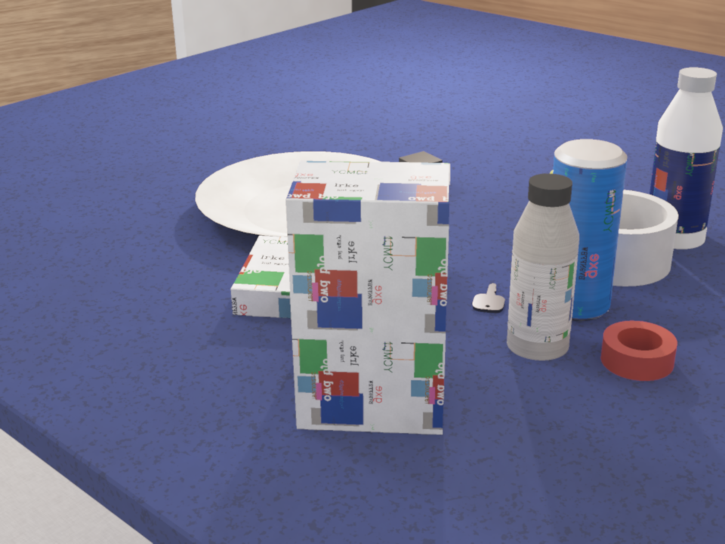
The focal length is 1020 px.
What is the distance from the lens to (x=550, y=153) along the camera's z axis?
112.5 centimetres

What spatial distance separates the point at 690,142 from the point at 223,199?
0.433 meters

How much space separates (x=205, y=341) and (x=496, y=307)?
231 mm

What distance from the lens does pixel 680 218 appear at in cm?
89.9

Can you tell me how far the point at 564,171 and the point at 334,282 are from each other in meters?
0.222

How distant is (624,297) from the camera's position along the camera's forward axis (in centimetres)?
83.4

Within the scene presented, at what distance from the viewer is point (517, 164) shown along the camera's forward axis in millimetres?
1098

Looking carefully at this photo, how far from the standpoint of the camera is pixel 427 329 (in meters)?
0.635

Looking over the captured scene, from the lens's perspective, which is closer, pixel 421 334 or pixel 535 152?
pixel 421 334

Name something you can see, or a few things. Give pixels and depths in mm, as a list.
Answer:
- bottle [689,155]: 871 mm

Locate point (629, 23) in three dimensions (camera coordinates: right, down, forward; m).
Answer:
(0.402, -0.375, 1.541)

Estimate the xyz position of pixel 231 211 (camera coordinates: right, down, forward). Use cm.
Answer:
(-12.5, -5.7, 97.3)

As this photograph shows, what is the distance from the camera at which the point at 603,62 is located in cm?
143.9

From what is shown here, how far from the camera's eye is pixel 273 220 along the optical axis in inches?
38.06

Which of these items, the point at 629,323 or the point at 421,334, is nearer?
the point at 421,334

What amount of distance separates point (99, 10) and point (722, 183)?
108.40 inches

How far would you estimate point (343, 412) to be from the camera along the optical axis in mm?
669

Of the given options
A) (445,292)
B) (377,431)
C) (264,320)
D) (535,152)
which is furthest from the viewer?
(535,152)
